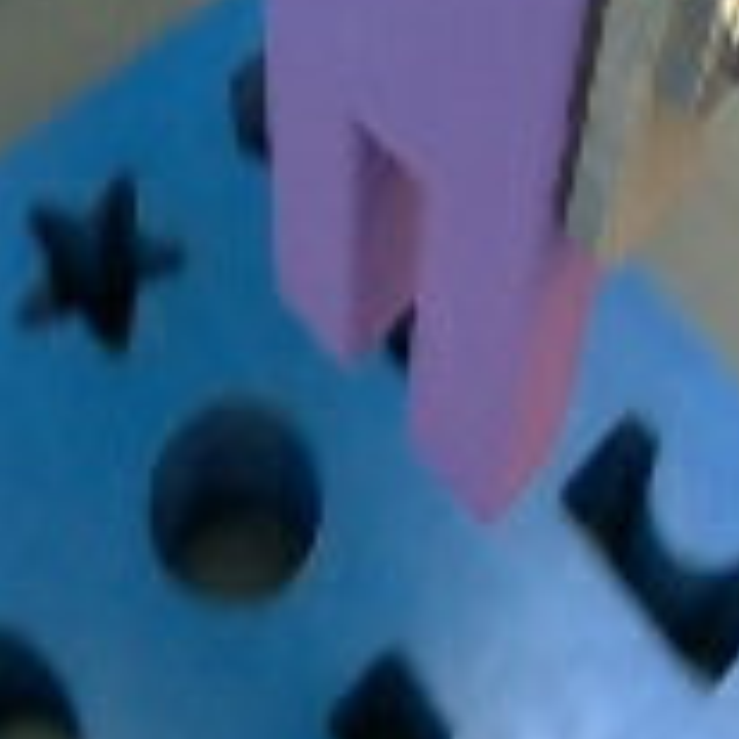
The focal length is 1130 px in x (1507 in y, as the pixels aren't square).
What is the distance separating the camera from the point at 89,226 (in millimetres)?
313

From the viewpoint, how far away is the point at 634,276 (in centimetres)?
31.0

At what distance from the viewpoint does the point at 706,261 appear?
376 millimetres

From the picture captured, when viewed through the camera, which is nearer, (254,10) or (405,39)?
(405,39)

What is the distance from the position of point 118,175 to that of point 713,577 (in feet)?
0.584

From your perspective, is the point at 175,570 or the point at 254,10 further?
the point at 254,10

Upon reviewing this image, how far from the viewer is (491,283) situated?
153 mm

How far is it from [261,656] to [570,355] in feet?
0.391

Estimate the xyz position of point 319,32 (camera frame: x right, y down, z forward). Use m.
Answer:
(-0.007, -0.035, 0.155)

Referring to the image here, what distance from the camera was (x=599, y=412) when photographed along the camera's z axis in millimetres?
293

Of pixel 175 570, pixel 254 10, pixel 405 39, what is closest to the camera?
pixel 405 39

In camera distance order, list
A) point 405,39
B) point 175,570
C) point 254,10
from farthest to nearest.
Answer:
point 254,10 → point 175,570 → point 405,39

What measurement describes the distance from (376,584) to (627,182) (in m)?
0.155

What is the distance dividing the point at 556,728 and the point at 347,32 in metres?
0.153

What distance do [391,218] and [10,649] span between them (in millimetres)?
143

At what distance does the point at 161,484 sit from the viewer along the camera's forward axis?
0.945 feet

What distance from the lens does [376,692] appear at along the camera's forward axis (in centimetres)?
28.0

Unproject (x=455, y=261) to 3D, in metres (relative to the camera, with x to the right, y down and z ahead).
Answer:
(0.012, -0.011, 0.157)

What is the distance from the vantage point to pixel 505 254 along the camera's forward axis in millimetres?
147

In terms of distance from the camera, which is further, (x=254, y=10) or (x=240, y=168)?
(x=254, y=10)

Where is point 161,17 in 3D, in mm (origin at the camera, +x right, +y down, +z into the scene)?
(-76, -96, 403)

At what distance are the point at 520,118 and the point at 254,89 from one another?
22.3 centimetres

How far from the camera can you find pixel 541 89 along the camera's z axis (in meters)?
0.128
